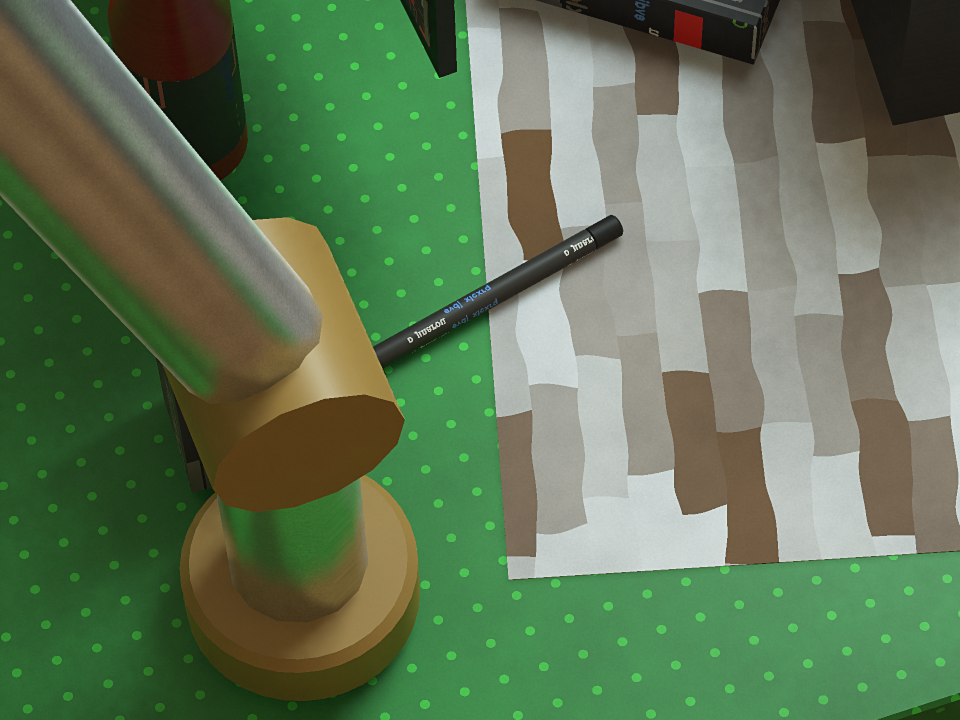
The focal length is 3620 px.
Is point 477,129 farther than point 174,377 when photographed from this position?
Yes

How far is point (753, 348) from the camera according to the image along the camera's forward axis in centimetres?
152.1

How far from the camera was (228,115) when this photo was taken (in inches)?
60.40

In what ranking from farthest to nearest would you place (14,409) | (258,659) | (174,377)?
1. (14,409)
2. (258,659)
3. (174,377)

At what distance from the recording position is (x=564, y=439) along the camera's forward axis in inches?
59.10

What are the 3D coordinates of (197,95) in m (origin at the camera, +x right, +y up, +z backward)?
(-0.118, 0.110, -1.506)

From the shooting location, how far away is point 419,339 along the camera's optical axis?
1.516 metres

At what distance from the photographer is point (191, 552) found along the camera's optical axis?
144.0cm

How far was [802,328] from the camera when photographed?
60.05 inches

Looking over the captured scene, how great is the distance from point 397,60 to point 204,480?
22.6cm

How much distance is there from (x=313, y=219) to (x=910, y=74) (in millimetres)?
263

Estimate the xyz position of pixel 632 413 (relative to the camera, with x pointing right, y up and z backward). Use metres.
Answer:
(0.064, -0.022, -1.507)

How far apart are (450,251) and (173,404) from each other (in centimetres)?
16.4

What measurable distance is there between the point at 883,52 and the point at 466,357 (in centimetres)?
22.7

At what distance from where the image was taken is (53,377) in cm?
152.1

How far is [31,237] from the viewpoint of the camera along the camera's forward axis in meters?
1.555

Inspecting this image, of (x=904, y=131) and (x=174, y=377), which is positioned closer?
(x=174, y=377)
